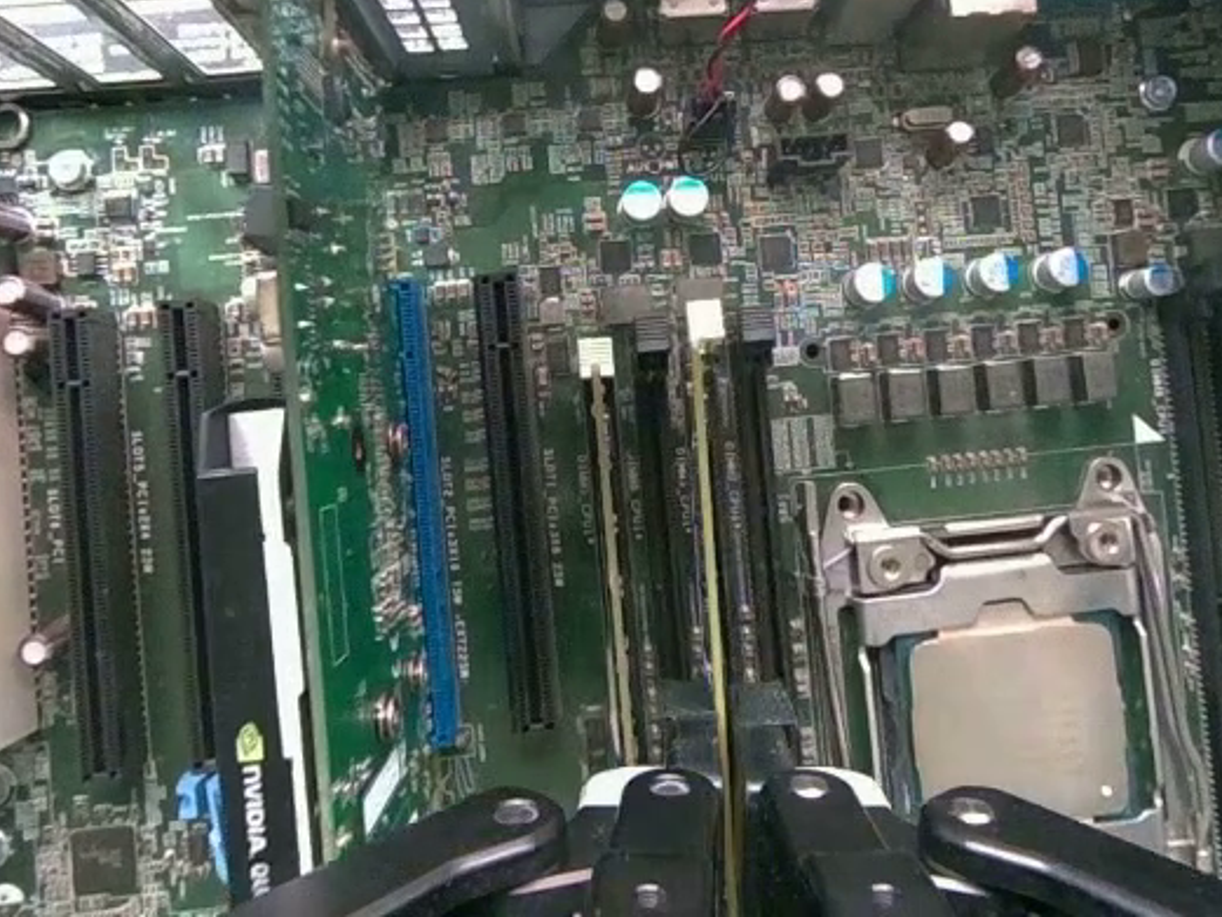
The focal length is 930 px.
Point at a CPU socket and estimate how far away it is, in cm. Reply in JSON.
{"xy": [1021, 695], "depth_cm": 18.7}
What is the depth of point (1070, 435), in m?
0.197
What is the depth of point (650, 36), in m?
0.192
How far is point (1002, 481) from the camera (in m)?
0.196
